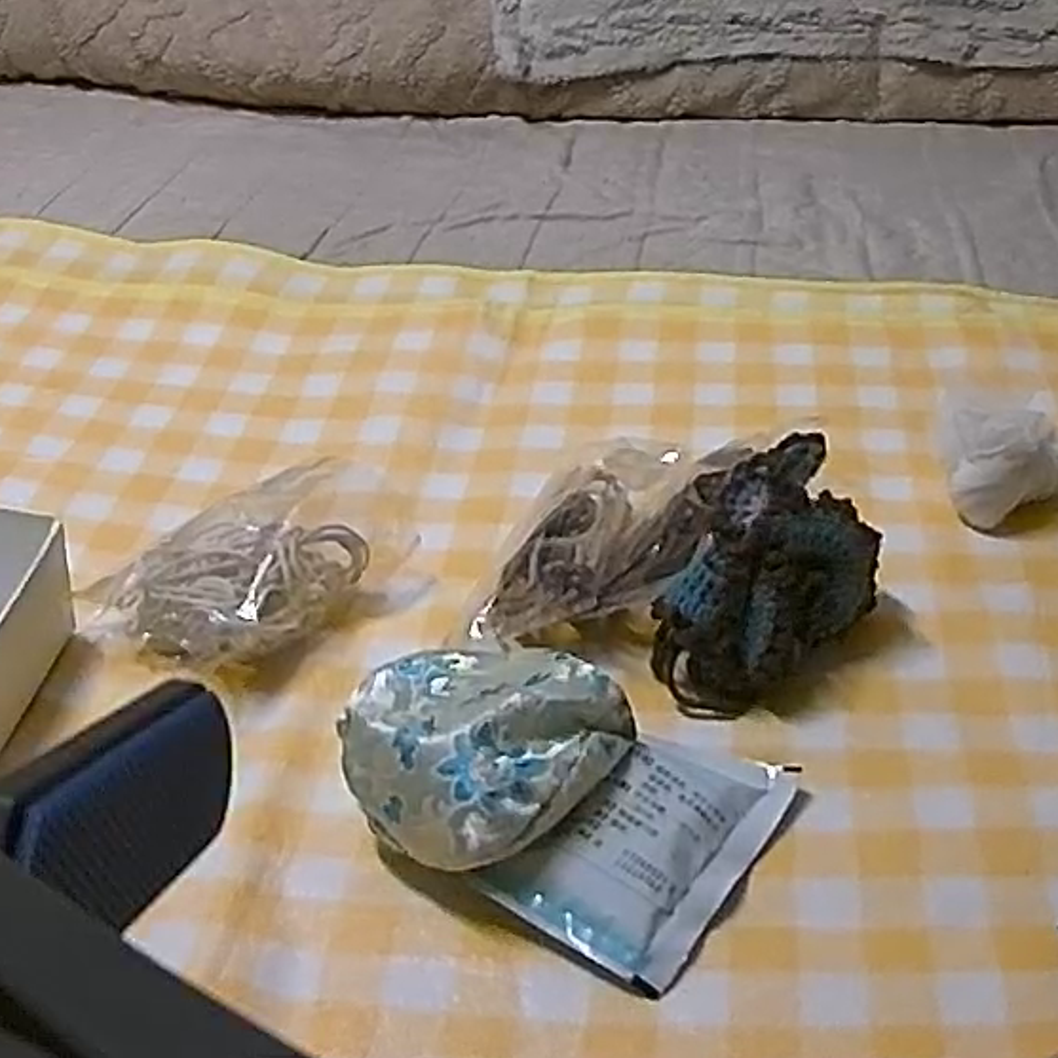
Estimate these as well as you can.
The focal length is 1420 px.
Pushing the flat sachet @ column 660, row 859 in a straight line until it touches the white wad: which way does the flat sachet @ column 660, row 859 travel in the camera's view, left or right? right
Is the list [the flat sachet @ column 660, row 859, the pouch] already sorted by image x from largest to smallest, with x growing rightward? yes
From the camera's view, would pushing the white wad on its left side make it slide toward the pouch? no
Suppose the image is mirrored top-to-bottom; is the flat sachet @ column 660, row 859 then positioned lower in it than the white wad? no
